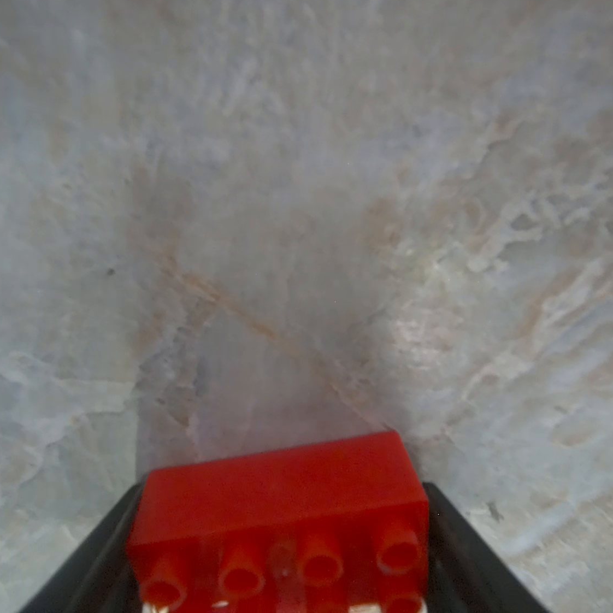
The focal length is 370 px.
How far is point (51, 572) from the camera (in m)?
0.104
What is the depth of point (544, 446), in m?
0.096
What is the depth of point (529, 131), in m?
0.069
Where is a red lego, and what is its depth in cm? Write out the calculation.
Location: (296, 529)
Edge pixels: (134, 522), (427, 522)
Apparent size = 427 - 134 = 293 px
Real size ≈ 6.3 cm
Depth = focal length × real size / apparent size = 370 × 6.3 / 293 = 8.0 cm
